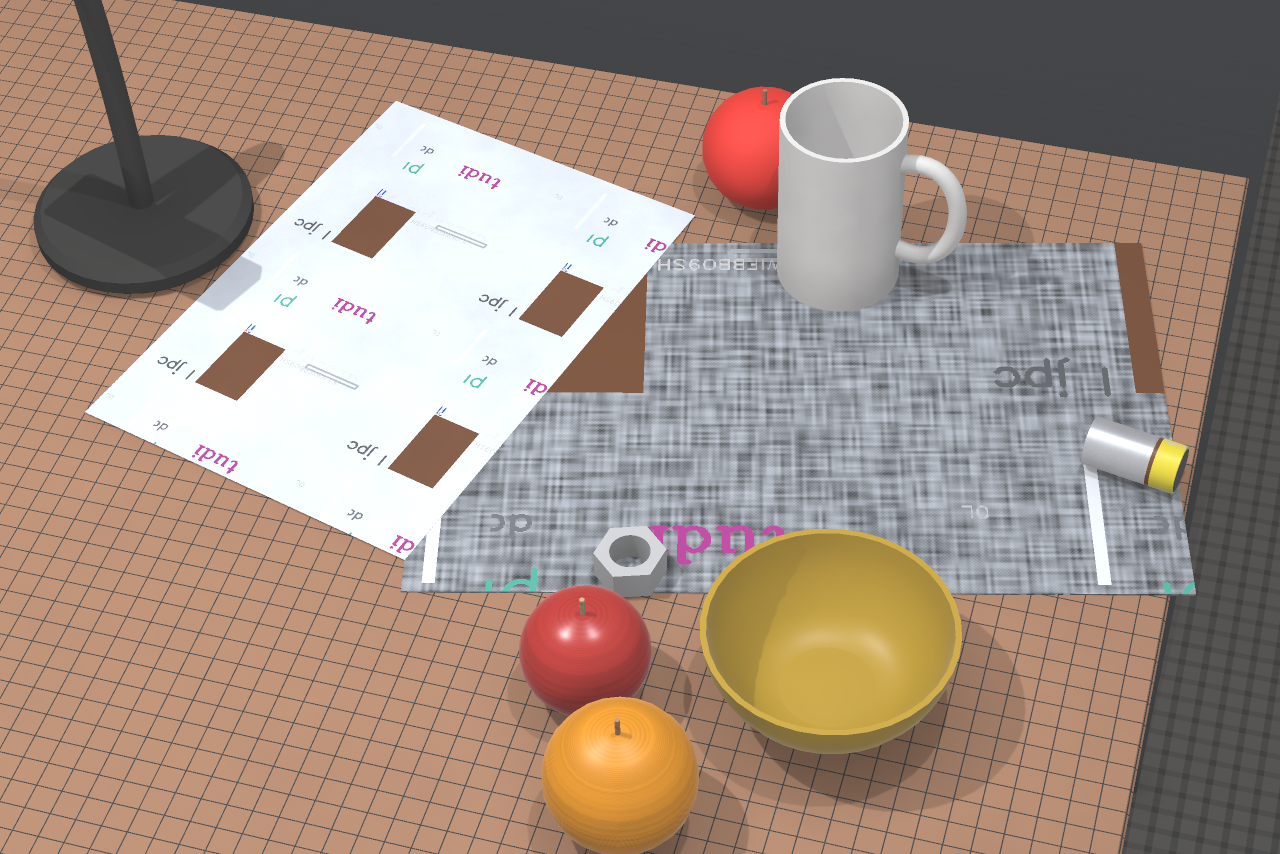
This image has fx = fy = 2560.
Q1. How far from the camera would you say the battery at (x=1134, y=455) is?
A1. Roughly 1.31 metres.

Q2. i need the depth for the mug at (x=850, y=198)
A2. Roughly 1.36 metres.

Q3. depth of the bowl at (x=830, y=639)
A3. Roughly 1.26 metres.

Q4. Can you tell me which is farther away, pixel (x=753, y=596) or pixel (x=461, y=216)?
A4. Pixel (x=461, y=216).

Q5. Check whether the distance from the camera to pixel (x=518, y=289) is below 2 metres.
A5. Yes.

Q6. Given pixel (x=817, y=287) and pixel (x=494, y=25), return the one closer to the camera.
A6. Pixel (x=817, y=287).

